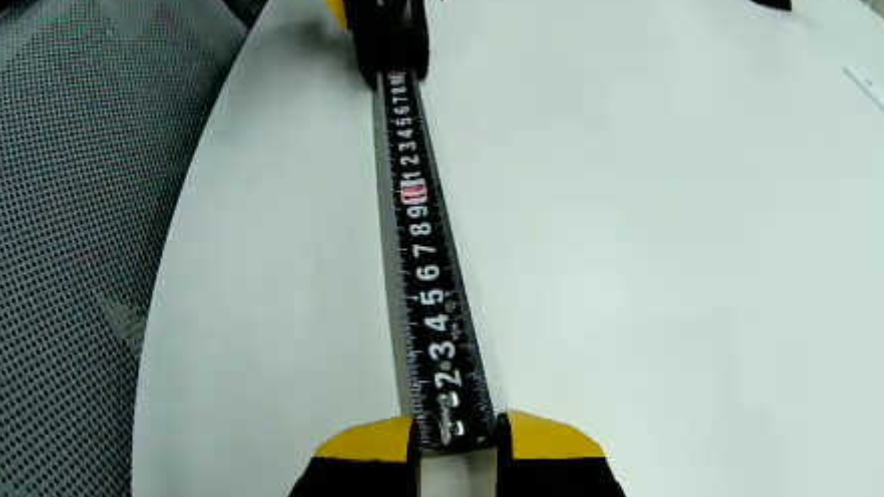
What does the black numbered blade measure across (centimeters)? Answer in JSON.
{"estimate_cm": 2.5}
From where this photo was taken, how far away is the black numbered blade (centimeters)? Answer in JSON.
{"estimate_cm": 11.9}
